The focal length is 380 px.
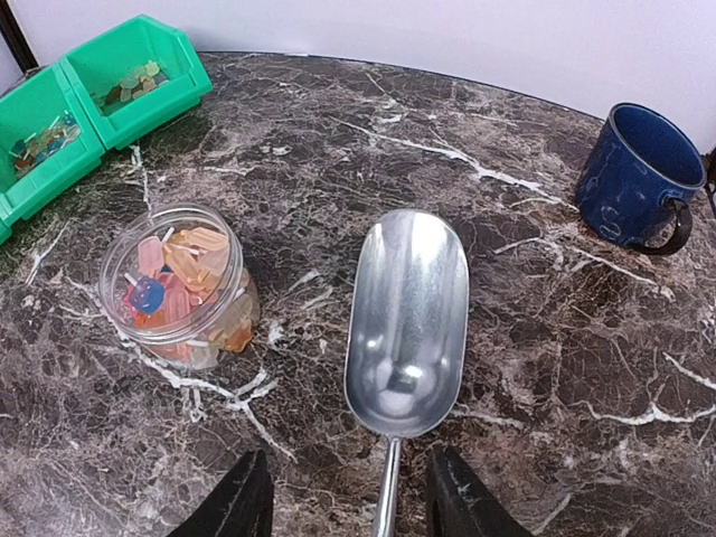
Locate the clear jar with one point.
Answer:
(241, 311)

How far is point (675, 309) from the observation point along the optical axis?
228 millimetres

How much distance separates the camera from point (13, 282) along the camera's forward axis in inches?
10.00

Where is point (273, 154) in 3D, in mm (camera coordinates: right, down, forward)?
(-63, -97, 313)

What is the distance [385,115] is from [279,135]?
10.0 cm

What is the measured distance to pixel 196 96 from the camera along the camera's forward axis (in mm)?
330

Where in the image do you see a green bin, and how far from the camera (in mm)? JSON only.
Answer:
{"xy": [151, 110], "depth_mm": 308}

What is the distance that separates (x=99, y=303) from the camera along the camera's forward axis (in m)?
0.243

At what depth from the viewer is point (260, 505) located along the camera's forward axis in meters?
0.086

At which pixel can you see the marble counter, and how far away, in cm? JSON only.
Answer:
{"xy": [537, 369], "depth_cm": 21.4}

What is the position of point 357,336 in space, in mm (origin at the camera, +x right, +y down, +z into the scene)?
(5, 32, 183)

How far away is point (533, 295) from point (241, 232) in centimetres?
21.2

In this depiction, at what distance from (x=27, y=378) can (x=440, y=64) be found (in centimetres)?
51.2

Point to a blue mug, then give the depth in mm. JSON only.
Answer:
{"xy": [632, 173], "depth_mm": 205}

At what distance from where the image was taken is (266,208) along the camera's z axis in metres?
0.283

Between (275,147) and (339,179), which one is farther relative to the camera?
(275,147)

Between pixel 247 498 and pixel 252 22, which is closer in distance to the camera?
pixel 247 498

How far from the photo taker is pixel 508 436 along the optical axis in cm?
19.4

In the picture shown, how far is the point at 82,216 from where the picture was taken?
28.8 cm

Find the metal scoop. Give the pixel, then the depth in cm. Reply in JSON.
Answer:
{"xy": [406, 324], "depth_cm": 18.1}

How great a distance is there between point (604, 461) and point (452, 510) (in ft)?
0.599

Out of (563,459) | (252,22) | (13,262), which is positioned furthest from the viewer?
(252,22)
